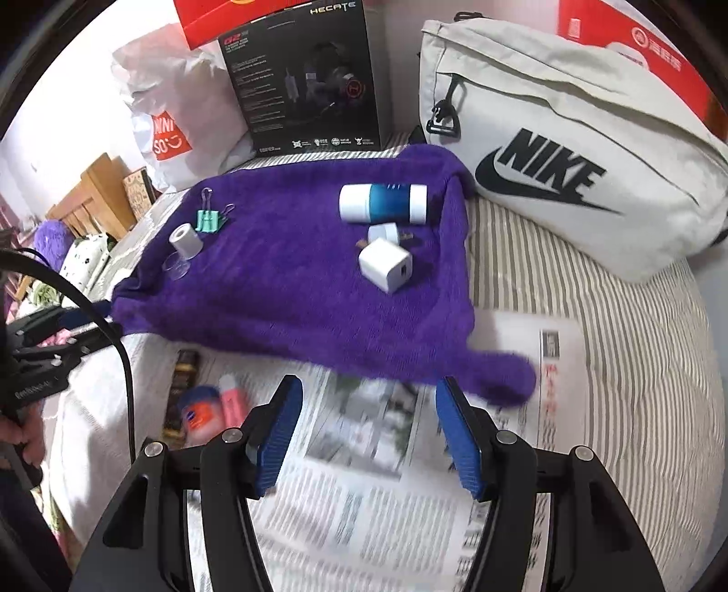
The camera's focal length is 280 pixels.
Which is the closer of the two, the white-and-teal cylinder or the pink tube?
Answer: pink tube
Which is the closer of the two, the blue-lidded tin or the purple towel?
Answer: blue-lidded tin
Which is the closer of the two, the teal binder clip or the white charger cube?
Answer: white charger cube
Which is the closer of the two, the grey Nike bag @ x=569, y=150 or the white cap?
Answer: grey Nike bag
